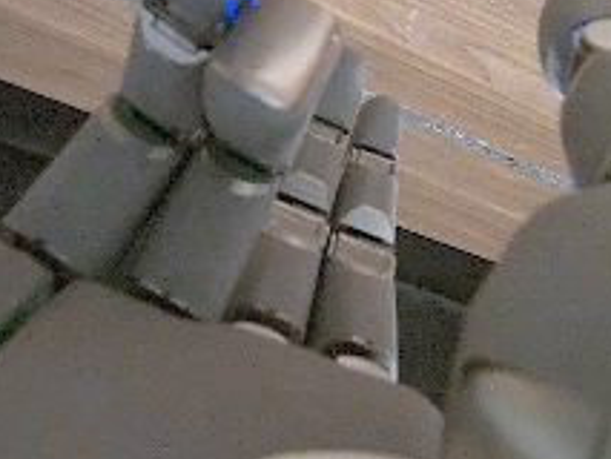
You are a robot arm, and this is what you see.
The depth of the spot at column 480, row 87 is 36.4 cm.
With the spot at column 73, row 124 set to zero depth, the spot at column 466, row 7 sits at -28.6 cm.
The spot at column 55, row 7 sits 40.0 cm from the camera.
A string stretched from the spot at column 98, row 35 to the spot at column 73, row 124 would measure 17.6 cm.
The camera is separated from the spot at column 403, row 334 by 69.6 cm.
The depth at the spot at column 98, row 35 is 42.3 cm.
